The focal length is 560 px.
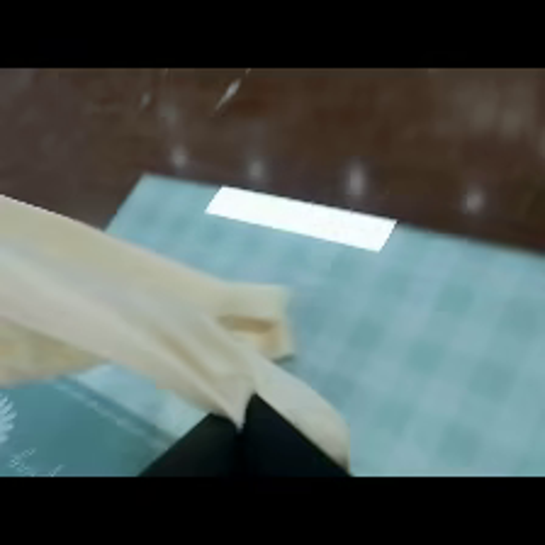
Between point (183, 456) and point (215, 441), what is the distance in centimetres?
1.2

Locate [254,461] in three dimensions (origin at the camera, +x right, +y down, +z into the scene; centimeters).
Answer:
(0.5, 4.7, 16.7)

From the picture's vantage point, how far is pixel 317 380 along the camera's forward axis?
2.175 feet

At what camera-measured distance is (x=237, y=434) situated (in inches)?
6.82

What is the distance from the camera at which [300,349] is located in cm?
69.2

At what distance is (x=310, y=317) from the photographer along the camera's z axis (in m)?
0.711

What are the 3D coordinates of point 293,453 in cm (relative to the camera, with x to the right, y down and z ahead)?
(1.4, 3.9, 14.3)

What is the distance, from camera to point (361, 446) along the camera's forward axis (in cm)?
60.5

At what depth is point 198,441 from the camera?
0.152 meters

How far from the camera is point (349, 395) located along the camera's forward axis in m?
0.640

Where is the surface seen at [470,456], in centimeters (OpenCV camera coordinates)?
(23.5, 15.4, 56.1)

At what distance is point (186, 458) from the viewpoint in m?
0.140

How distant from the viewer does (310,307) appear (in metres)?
0.719
